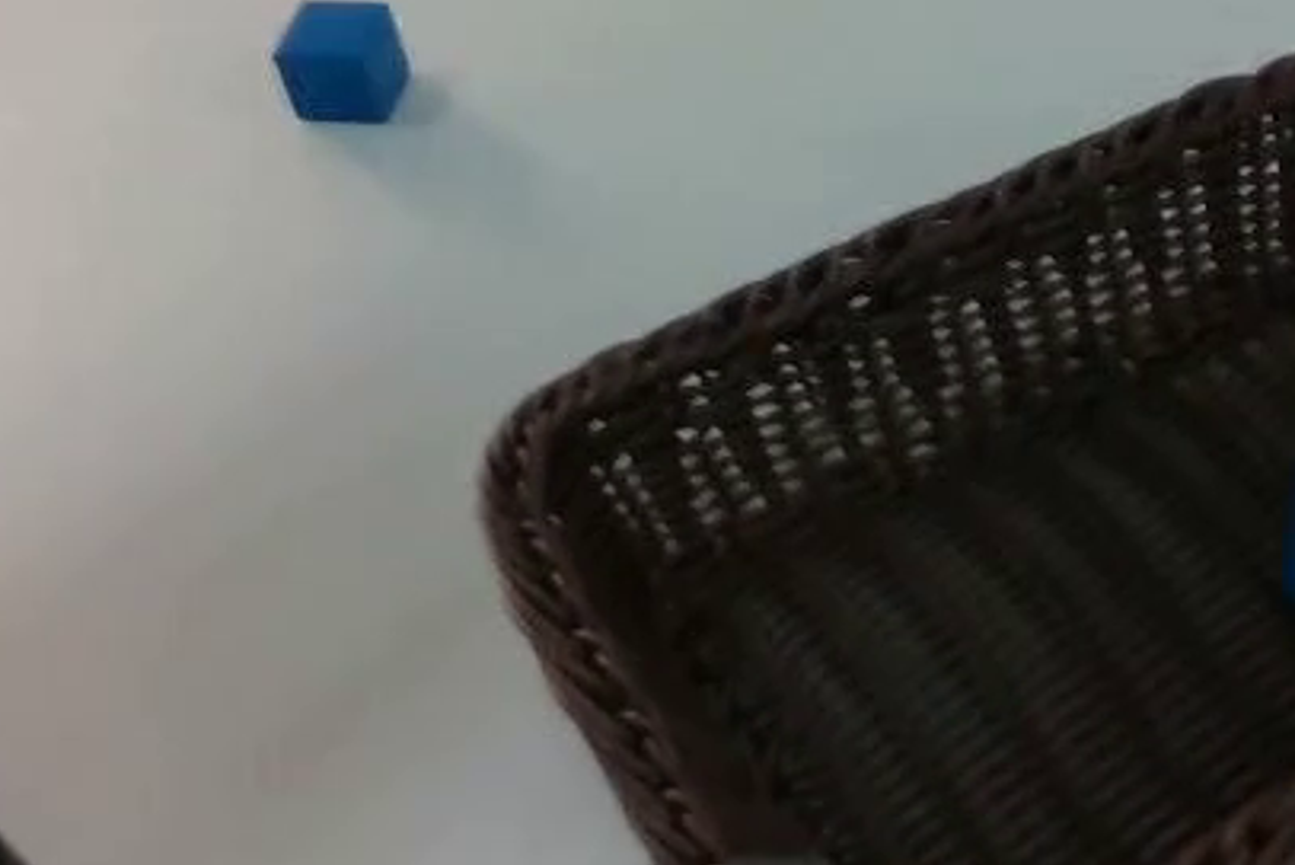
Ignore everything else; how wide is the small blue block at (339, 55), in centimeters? roughly 4.0 cm
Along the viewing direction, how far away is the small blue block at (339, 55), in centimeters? roughly 61.5 cm
